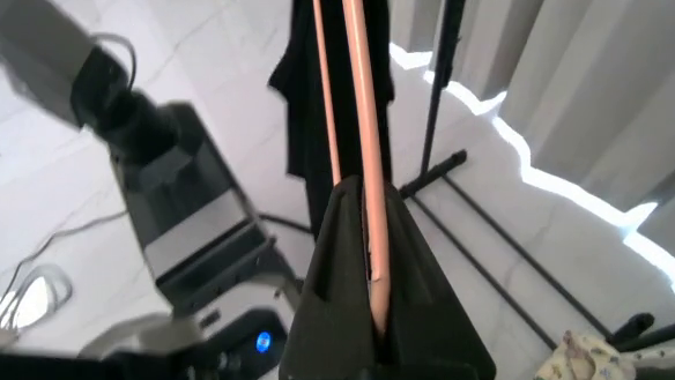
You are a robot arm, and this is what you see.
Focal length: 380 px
Input: What's the front-to-back distance from the spot at (635, 117) to the spot at (264, 138), relative to the camera? Give it in metres.
Output: Around 0.62m
